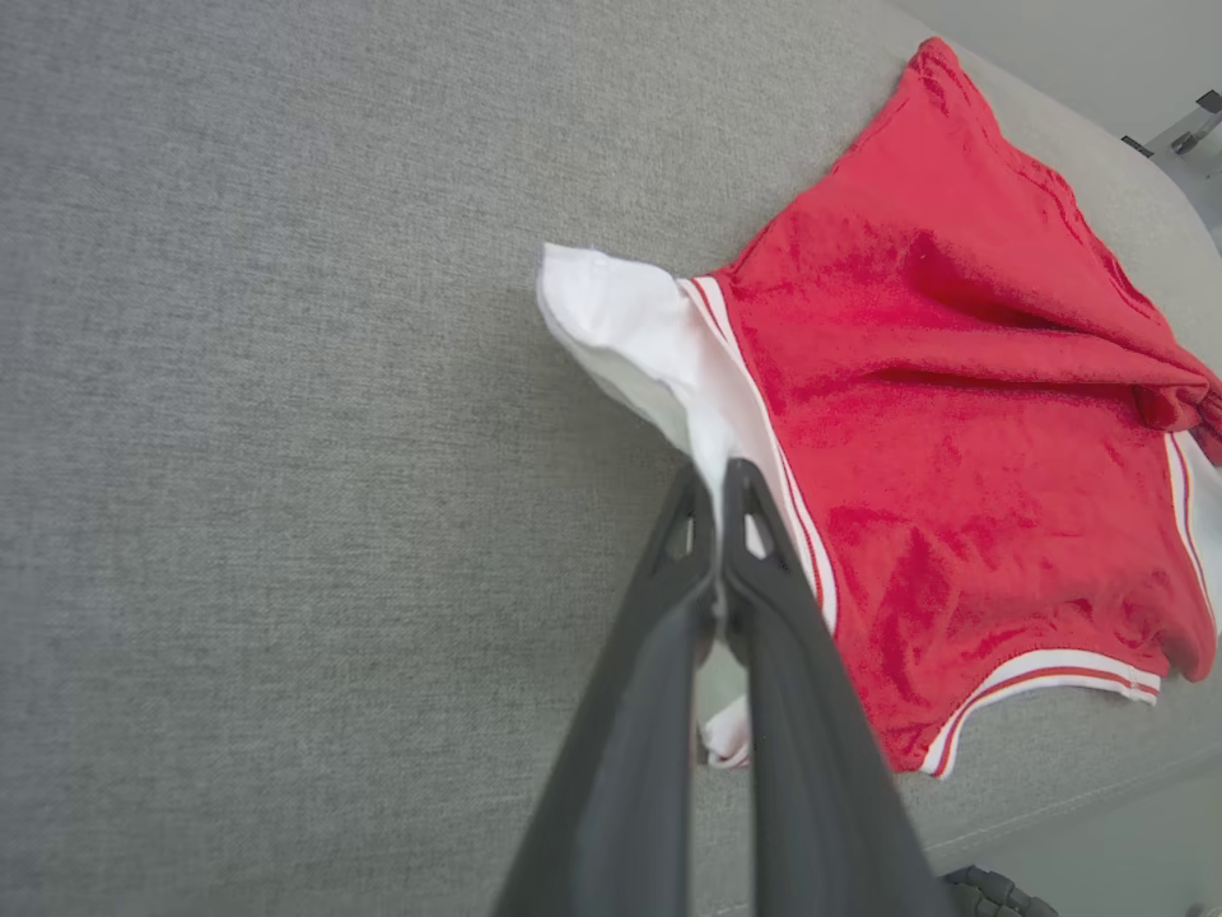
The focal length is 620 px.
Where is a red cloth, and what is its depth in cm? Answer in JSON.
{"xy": [970, 367], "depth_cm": 26.2}
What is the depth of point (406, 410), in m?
0.169
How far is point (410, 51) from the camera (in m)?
0.202
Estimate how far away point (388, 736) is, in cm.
15.0
